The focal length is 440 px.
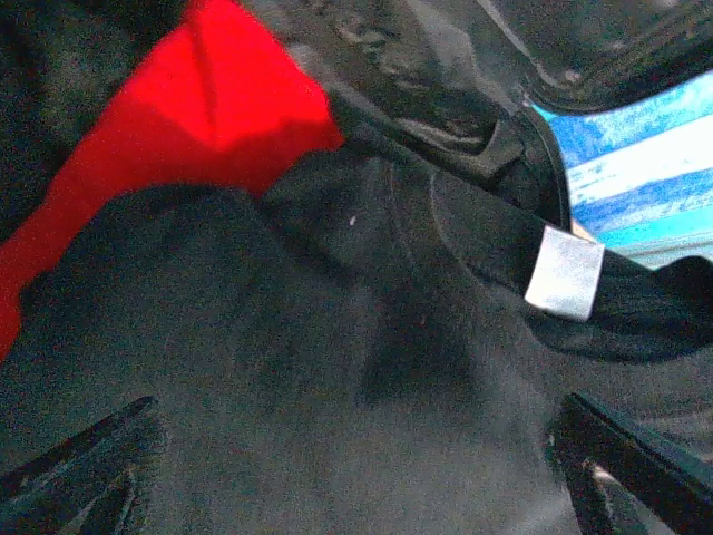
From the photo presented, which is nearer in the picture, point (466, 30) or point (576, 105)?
point (466, 30)

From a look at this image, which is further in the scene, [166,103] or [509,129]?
[509,129]

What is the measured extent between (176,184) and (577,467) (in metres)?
0.178

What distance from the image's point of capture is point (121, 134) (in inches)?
7.25

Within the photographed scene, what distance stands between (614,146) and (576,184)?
0.081 meters

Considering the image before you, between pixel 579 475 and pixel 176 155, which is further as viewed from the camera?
pixel 176 155

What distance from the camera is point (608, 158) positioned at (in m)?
0.524

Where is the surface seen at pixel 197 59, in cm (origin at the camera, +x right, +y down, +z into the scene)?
(-7.5, -9.7, 20.0)

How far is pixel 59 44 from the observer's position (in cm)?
17.7

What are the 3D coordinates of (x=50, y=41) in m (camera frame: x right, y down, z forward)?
(-0.125, -0.092, 0.174)

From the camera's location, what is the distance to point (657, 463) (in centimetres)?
6.4

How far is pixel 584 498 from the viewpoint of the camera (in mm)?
84

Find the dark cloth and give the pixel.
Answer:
(334,368)

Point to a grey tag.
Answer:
(564,273)

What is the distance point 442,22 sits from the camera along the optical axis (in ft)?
0.847

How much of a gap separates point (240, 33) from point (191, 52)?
27 mm

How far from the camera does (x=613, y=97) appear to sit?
0.322 meters

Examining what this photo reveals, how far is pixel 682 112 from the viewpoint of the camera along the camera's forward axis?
17.58 inches

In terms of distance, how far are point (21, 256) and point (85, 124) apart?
0.064m
